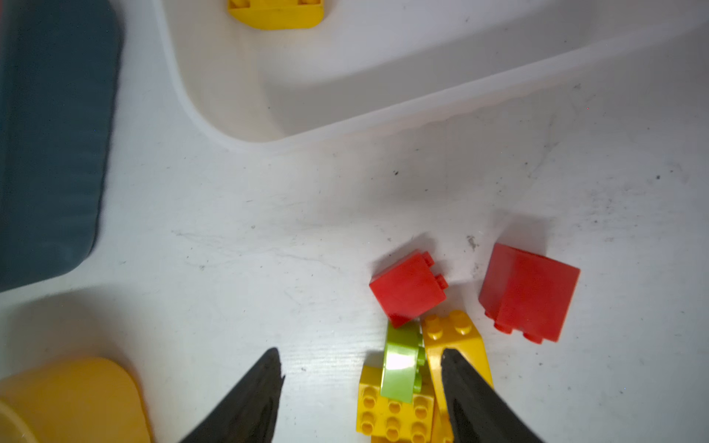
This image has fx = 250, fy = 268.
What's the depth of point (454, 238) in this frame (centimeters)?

16.4cm

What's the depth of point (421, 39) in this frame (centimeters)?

15.9cm

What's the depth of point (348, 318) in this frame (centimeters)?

17.7cm

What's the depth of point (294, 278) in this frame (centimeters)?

18.2cm

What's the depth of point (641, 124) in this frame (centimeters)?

14.4cm

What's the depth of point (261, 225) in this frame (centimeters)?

18.5cm

